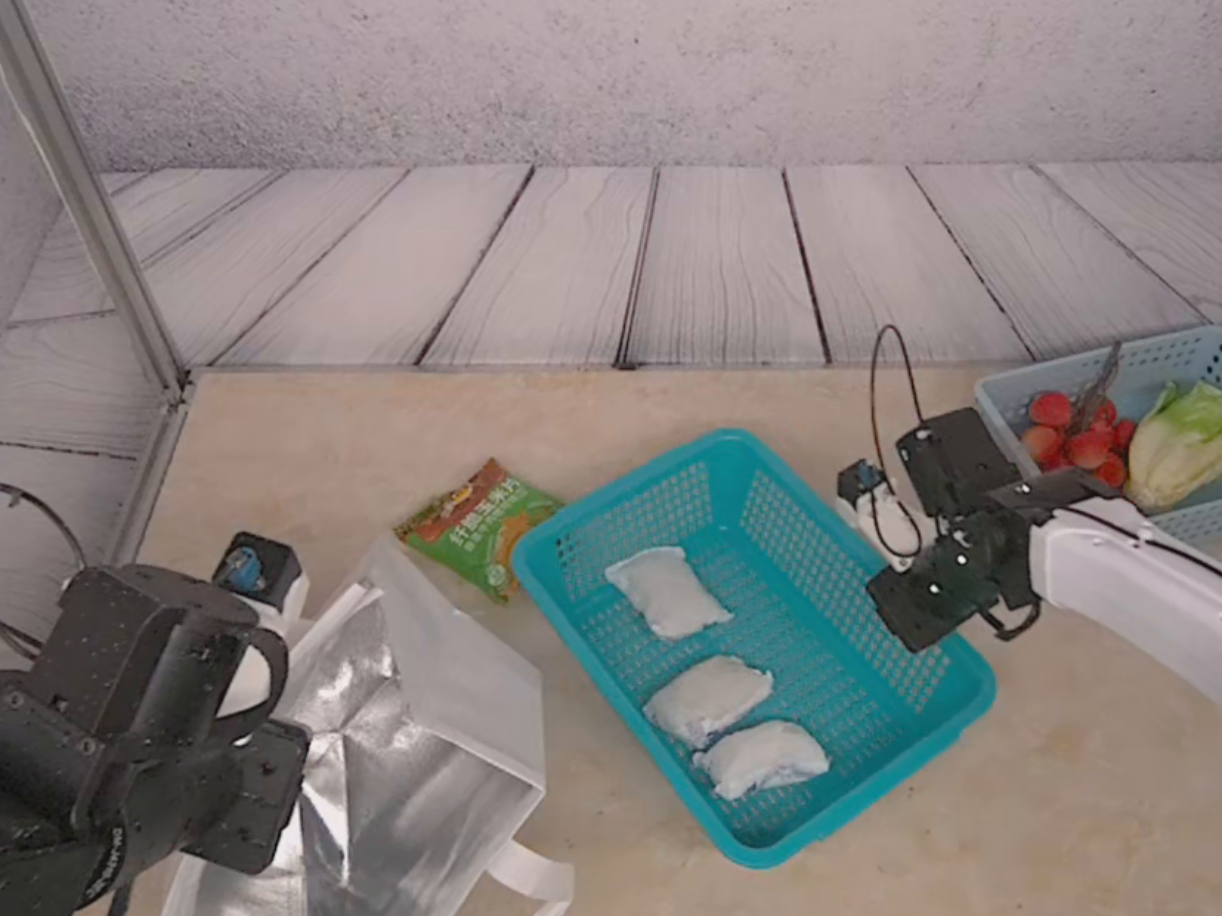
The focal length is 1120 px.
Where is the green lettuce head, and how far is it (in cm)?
(1193, 435), 108.6 cm
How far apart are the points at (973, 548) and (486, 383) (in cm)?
67.3
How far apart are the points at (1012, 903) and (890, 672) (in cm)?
19.9
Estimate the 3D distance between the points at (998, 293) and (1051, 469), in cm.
21.2
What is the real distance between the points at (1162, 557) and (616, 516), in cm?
50.1
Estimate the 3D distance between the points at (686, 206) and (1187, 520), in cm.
55.9
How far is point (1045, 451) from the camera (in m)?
1.10
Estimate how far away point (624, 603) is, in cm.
103.7
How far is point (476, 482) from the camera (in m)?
1.10
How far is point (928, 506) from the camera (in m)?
0.79
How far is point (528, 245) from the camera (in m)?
1.15
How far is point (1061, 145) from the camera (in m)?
1.06
